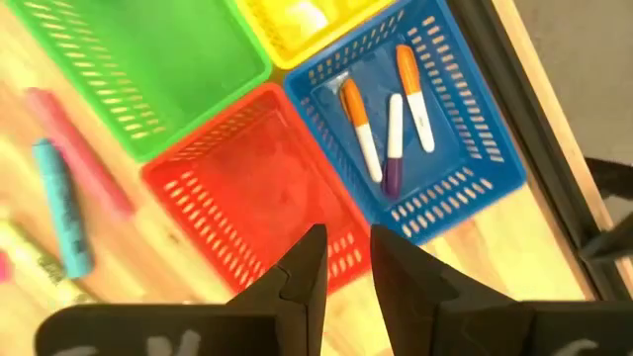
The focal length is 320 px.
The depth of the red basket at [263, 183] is 27.8 cm.
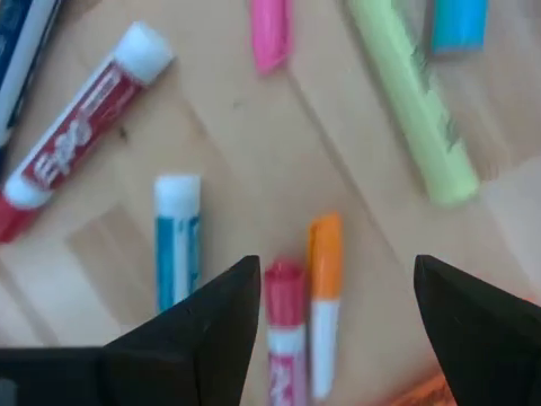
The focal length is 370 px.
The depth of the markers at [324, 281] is 15.1 cm.
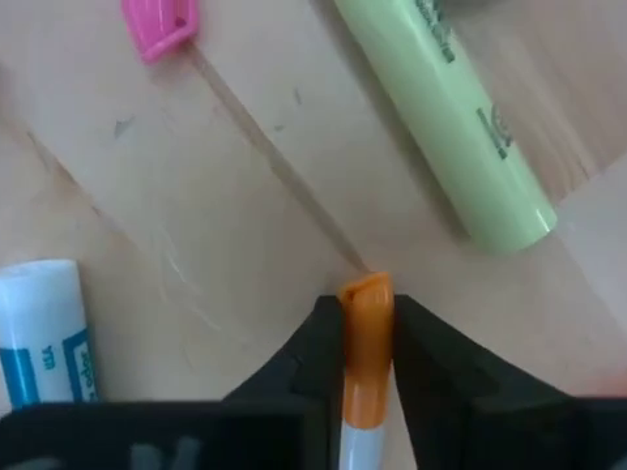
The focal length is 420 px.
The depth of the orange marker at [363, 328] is 9.5 cm.
